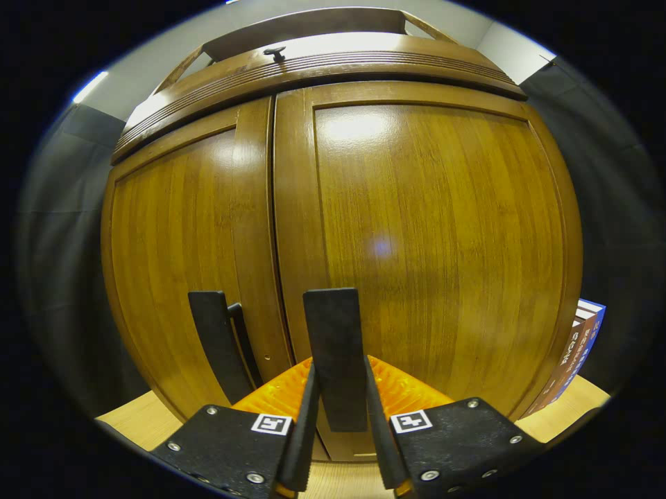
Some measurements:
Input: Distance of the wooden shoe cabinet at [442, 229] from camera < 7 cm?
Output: no
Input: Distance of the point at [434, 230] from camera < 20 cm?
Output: yes
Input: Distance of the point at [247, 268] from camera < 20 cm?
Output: yes
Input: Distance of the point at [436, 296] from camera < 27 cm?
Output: yes
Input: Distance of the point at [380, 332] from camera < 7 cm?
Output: no
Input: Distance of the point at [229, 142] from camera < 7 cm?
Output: no
